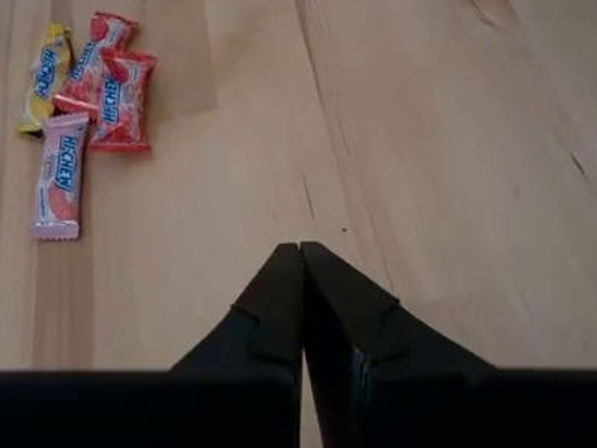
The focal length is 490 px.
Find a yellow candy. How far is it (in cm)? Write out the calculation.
Position in the image: (53, 65)
Opposite edges: (28, 132), (65, 27)
Apparent size = √((65 - 28)² + (132 - 27)²) = 111 px
Real size ≈ 5.7 cm
Distance = focal length × real size / apparent size = 490 × 5.7 / 111 = 25.2 cm
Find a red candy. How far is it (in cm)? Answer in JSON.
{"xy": [130, 65], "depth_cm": 24.3}
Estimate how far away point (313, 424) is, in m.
0.165
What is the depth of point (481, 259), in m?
0.175
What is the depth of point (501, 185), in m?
0.184
